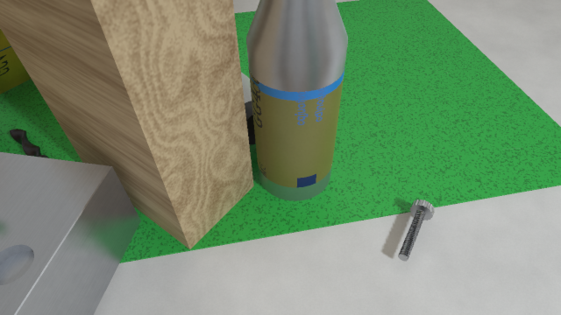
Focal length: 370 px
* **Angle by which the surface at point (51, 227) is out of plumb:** 90 deg
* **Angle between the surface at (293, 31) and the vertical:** 23 deg
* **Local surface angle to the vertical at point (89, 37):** 0 deg
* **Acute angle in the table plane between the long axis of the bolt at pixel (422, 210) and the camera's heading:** 32 deg
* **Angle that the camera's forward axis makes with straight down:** 43 deg
